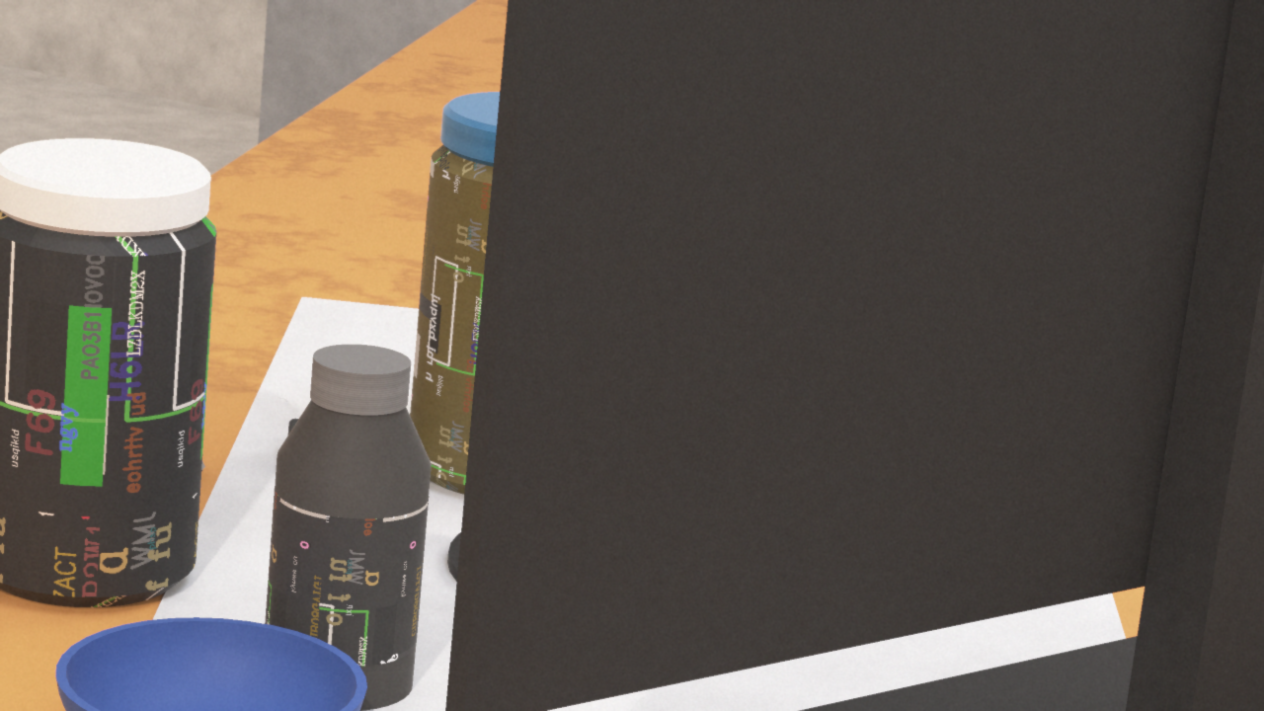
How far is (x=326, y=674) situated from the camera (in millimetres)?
983

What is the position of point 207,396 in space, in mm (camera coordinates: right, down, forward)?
(-167, 16, 1288)

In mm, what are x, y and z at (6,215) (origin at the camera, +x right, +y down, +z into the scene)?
(-199, -44, 1042)

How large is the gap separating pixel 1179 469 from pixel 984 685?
0.447 feet

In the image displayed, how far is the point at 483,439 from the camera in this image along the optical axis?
2.620 ft

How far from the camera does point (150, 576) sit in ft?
3.51

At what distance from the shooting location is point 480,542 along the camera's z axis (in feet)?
2.64

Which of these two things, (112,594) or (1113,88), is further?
(112,594)

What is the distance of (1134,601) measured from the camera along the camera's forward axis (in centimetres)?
117.0

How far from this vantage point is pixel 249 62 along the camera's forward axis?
5.21 metres

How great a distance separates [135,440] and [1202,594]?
1.123 ft

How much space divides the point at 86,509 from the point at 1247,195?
15.12 inches

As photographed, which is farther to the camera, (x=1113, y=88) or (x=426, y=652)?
(x=426, y=652)

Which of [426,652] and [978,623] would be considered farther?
[978,623]

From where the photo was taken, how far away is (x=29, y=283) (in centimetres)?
103.3

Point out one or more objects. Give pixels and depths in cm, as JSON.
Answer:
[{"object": "jar", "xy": [102, 368], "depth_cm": 103.8}]

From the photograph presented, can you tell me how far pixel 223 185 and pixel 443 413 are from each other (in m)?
0.44

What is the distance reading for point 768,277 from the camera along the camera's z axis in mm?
837
